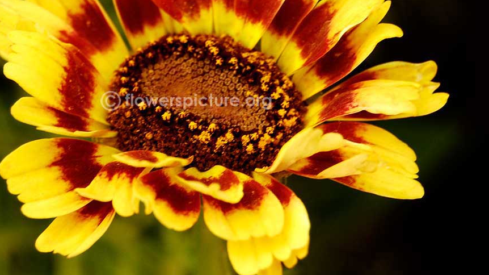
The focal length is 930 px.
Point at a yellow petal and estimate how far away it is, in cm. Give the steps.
Position in the image: (76, 230)
Edge pixels: (38, 250), (114, 210)
Apparent span = √((114 - 38)² + (250 - 210)²) = 86 px
Actual span ≈ 1.1 cm
Distance from the camera = focal length · actual span / apparent span = 930 · 1.1 / 86 = 11.9 cm
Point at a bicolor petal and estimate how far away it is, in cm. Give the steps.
Position in the image: (366, 162)
Edge pixels: (299, 161), (417, 172)
Apparent span = √((417 - 299)² + (172 - 161)²) = 119 px
Actual span ≈ 1.5 cm
Distance from the camera = focal length · actual span / apparent span = 930 · 1.5 / 119 = 11.7 cm
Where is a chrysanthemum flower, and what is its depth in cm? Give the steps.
Position in the image: (211, 57)
Edge pixels: (4, 71), (446, 95)
Apparent span = √((446 - 4)² + (95 - 71)²) = 443 px
Actual span ≈ 6.0 cm
Distance from the camera = focal length · actual span / apparent span = 930 · 6.0 / 443 = 12.6 cm
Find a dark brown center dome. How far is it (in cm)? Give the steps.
Position in the image: (205, 102)
Edge pixels: (110, 88), (302, 116)
Apparent span = √((302 - 110)² + (116 - 88)²) = 194 px
Actual span ≈ 2.7 cm
Distance from the camera = focal length · actual span / apparent span = 930 · 2.7 / 194 = 12.9 cm
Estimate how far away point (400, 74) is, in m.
0.12
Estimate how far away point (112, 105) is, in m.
0.13
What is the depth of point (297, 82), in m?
0.13
